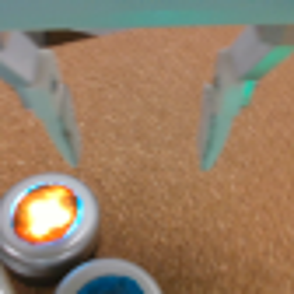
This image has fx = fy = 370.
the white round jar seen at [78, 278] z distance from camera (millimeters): 210
